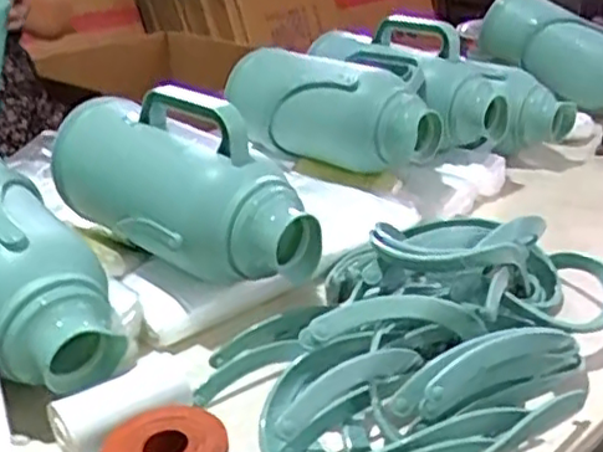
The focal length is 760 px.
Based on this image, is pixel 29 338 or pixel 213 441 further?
pixel 29 338

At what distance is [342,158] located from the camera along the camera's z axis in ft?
3.72

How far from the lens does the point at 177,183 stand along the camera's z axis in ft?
2.74

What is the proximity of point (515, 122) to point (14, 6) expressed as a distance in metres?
0.80

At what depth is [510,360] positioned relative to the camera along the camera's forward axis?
631 mm

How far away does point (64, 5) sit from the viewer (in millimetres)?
1454

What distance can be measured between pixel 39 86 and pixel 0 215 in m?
0.96

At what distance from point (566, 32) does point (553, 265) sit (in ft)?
1.53

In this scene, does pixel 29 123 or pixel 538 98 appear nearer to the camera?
pixel 538 98

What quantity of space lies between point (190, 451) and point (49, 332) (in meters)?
0.17

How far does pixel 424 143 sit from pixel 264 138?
276 mm

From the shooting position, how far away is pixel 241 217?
0.78 meters

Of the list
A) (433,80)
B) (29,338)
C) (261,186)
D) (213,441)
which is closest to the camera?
(213,441)

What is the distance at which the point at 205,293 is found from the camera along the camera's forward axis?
813mm

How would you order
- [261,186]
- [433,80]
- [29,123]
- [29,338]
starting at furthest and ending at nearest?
1. [29,123]
2. [433,80]
3. [261,186]
4. [29,338]

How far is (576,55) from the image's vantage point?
4.254 ft

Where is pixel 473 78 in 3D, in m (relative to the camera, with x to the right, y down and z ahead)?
(0.262, -0.225, 1.154)

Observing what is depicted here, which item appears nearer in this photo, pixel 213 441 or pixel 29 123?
pixel 213 441

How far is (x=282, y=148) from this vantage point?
3.974 feet

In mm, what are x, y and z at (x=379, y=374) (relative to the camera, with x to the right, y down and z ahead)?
(70, 133, 679)

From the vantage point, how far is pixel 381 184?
112.2cm

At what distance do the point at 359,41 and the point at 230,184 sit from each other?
1.880 feet

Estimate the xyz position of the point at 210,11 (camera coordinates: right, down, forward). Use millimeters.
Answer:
(-339, -802, 2853)
